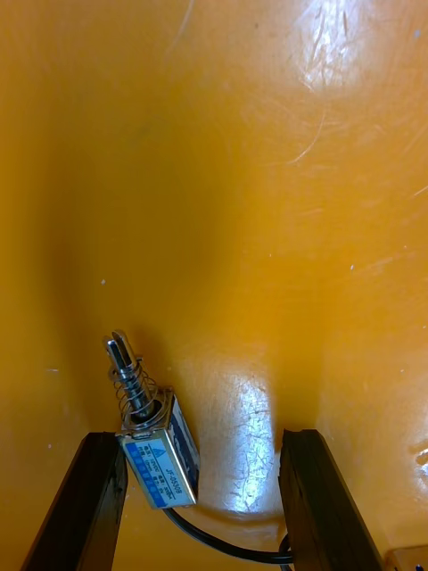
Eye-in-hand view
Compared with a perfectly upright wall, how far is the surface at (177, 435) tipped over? 1 degree
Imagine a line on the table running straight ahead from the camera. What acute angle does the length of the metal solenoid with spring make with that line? 19 degrees
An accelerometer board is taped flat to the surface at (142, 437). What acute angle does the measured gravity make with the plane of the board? 74 degrees
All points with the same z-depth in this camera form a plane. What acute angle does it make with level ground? 25 degrees
